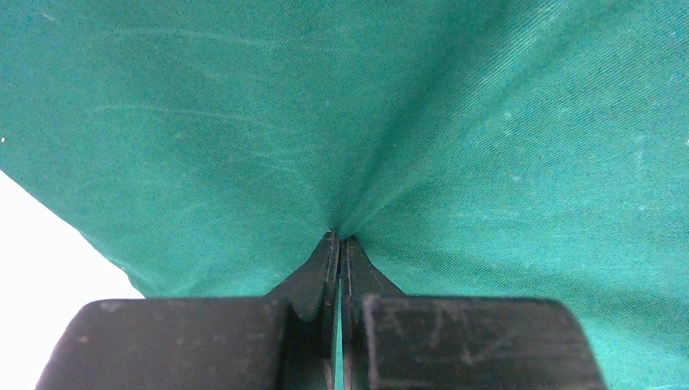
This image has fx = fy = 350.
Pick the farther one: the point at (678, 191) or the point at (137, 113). The point at (137, 113)
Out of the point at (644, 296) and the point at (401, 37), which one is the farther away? The point at (644, 296)
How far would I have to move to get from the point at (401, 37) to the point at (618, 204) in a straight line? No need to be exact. 9 cm
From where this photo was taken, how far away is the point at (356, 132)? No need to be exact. 11 cm
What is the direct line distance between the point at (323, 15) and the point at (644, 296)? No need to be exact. 15 cm
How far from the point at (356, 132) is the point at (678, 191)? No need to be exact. 10 cm
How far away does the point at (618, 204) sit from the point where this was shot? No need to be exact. 11 cm
